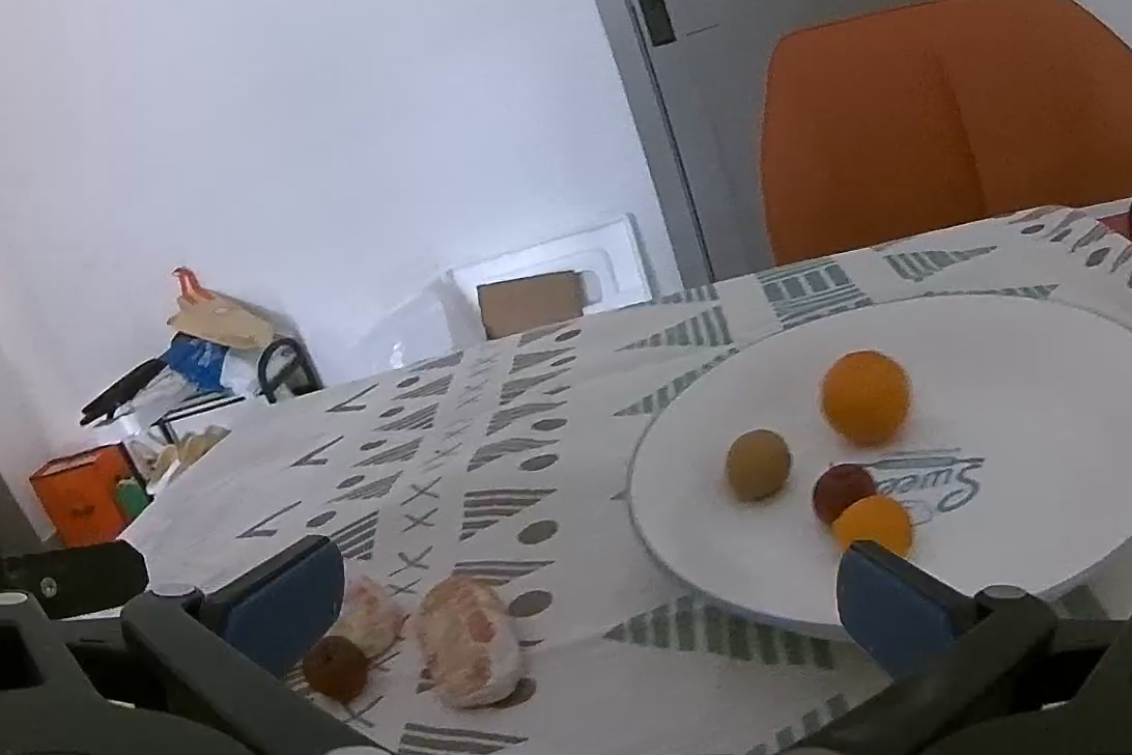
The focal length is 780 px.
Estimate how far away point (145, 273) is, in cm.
198.1
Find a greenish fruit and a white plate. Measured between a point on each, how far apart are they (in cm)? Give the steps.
Greenish fruit: at (760, 463), depth: about 29.1 cm
White plate: at (1063, 380), depth: about 26.8 cm
Offset in the image plane: about 12.8 cm
Depth offset = 29.1 - 26.8 = 2.3 cm
Distance = sqrt(offset in the image plane^2 + depth offset^2) = sqrt(12.8^2 + 2.3^2) = 13.0 cm
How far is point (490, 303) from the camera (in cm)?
183.8
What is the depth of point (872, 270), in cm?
48.2
